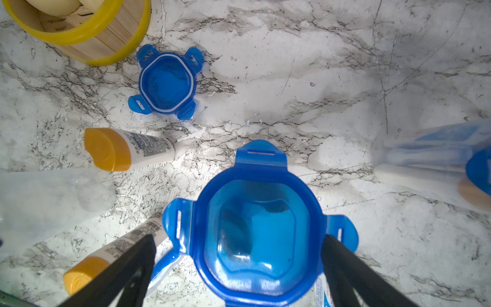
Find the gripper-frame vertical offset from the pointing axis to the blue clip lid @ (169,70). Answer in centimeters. Up by 7.0 cm.
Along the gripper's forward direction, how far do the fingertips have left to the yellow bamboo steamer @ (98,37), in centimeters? Approximately 19.7 cm.
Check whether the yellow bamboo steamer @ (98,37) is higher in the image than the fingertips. Yes.
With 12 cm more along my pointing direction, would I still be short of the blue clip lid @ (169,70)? Yes.
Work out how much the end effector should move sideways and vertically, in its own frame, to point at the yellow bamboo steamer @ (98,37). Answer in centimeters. Left by 18.7 cm and up by 10.9 cm.
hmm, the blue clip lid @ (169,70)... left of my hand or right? Left.
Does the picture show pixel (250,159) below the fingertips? No.
